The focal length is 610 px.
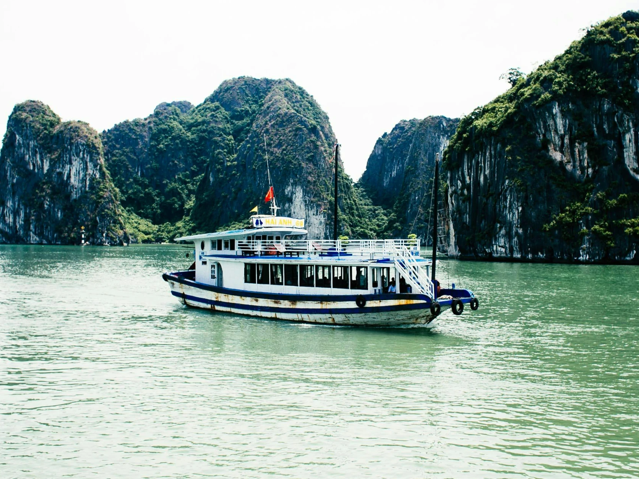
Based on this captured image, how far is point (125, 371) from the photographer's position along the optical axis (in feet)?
68.8

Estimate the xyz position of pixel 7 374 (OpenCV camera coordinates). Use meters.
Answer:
(-10.51, 4.55, 20.95)

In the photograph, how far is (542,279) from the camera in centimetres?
5707

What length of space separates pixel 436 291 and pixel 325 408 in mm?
13477

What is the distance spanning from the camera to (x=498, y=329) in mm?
28667

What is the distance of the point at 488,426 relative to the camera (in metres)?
15.0

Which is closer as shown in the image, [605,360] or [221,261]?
[605,360]

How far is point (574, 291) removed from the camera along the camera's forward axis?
45199mm

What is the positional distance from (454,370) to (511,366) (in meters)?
2.27

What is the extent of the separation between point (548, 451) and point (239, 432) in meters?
7.13

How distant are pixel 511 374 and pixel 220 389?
373 inches

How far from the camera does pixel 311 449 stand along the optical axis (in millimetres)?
13726

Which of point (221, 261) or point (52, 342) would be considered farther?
point (221, 261)

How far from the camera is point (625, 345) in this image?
24223 mm

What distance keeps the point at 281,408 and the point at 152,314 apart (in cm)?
2036

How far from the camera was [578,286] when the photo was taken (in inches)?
1951

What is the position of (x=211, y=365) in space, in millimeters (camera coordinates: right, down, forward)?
(-3793, 4449, 21587)

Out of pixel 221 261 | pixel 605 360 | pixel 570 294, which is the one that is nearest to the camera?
pixel 605 360

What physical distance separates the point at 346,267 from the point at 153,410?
13992 millimetres

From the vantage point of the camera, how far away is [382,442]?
14.1m

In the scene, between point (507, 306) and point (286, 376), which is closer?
point (286, 376)

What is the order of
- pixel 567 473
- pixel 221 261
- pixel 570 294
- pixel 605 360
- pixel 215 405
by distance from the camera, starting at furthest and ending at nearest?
pixel 570 294, pixel 221 261, pixel 605 360, pixel 215 405, pixel 567 473

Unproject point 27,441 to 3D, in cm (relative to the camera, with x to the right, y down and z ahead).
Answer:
(-686, 475, 1466)
